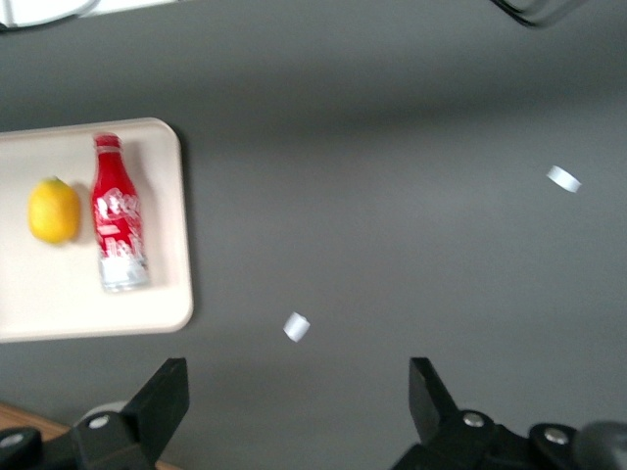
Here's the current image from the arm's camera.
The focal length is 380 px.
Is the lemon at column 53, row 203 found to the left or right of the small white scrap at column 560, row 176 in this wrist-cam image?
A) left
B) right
A)
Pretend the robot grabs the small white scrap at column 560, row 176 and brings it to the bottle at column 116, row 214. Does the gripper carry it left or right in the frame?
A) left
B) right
A)
